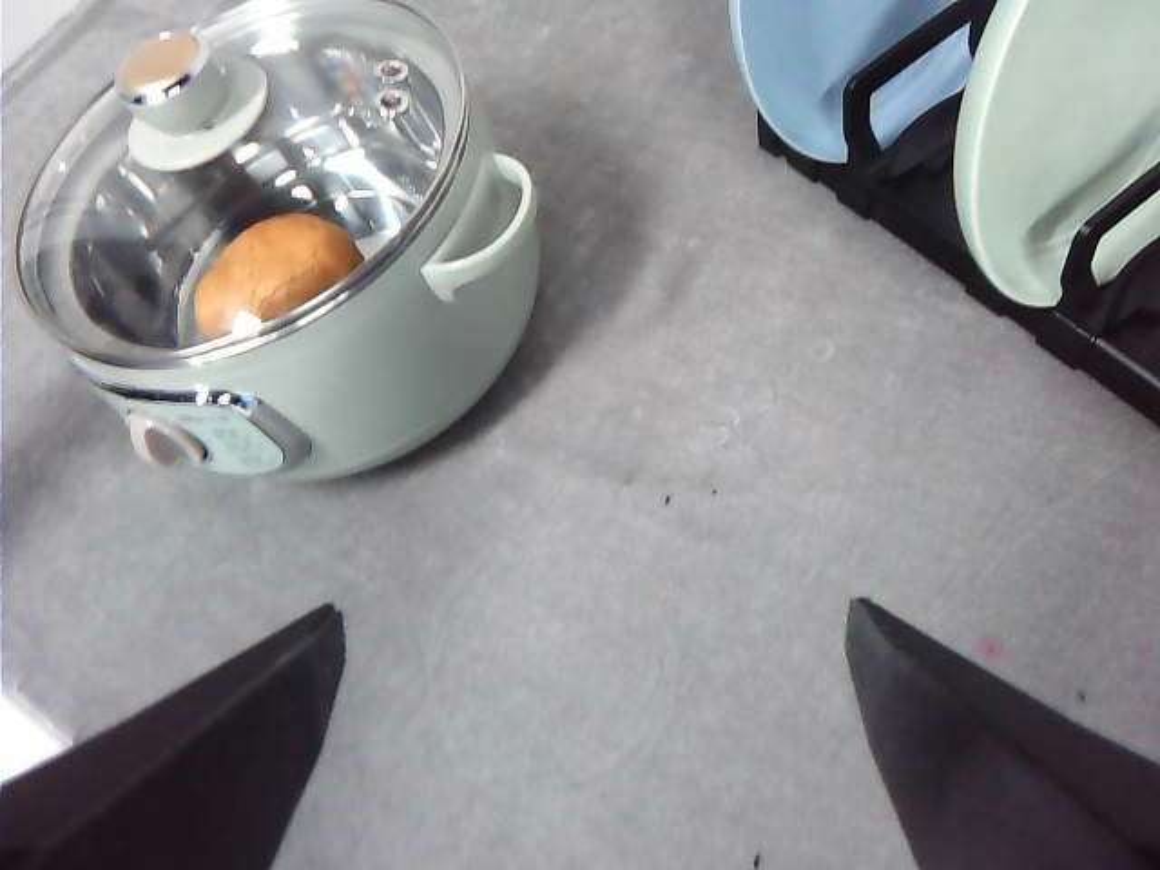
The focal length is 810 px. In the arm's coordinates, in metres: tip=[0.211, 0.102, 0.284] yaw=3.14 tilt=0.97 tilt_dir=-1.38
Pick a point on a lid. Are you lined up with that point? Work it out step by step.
Lid: at (319, 107)
Where the gripper would land if lowered vertically: (759, 843)
Offset right in the image: about -0.204 m
Offset up in the image: about 0.377 m
Image right, in the arm's axes = (cos(yaw), sin(yaw)) = (cos(3.14), sin(3.14)) = (-1.000, 0.002)
Image up, in the arm's axes = (-sin(yaw), cos(yaw)) = (-0.002, -1.000)
Move = offset right * image right + offset up * image up = -0.204 * (-1.000, 0.002) + 0.377 * (-0.002, -1.000) = (0.203, -0.377) m
New position = tip + move = (0.211, 0.102) + (0.203, -0.377) = (0.414, -0.275) m
Length of the move = sqrt(0.203^2 + (-0.377)^2) = 0.428 m
Lined up (within 0.02 m)? 0.428 >= 0.02, so no
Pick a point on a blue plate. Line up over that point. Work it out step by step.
Blue plate: at (800, 46)
Where the gripper would land if lowered vertically: (759, 843)
Offset right in the image: about 0.069 m
Offset up in the image: about 0.373 m
Image right, in the arm's axes = (cos(yaw), sin(yaw)) = (cos(3.14), sin(3.14)) = (-1.000, 0.002)
Image up, in the arm's axes = (-sin(yaw), cos(yaw)) = (-0.002, -1.000)
Move = offset right * image right + offset up * image up = 0.069 * (-1.000, 0.002) + 0.373 * (-0.002, -1.000) = (-0.070, -0.373) m
New position = tip + move = (0.211, 0.102) + (-0.070, -0.373) = (0.141, -0.271) m
Length of the move = sqrt((-0.070)^2 + (-0.373)^2) = 0.380 m
Lined up to begin with (within 0.02 m)? 0.380 >= 0.02, so no
